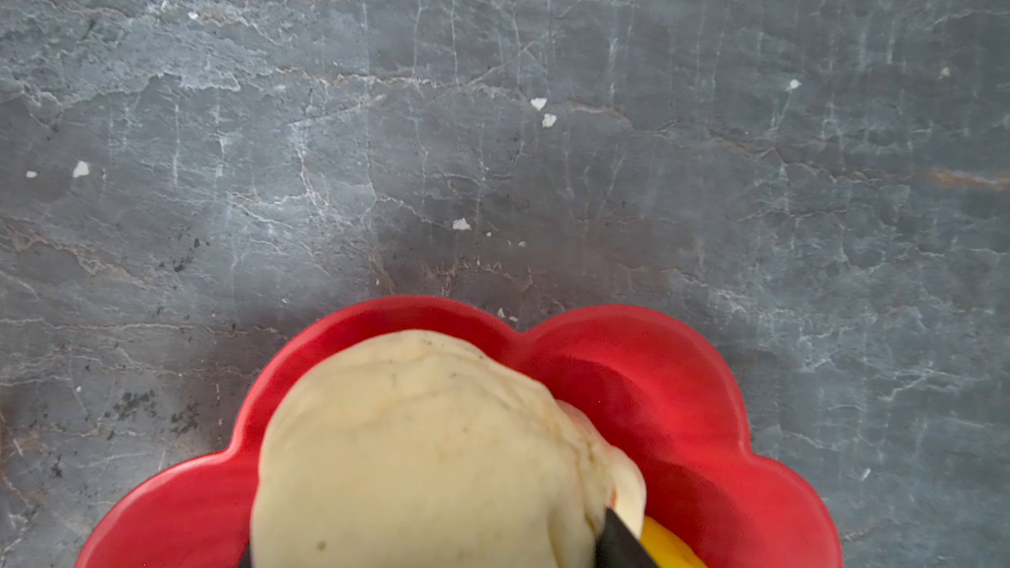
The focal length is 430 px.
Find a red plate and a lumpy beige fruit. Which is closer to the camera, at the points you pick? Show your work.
Red plate: at (617, 358), depth ~ 14.6 cm
Lumpy beige fruit: at (434, 484), depth ~ 7.1 cm
Comparison: 7.1 < 14.6
Closer: lumpy beige fruit
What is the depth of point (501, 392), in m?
0.084
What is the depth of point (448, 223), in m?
0.169
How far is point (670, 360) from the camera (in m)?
0.138
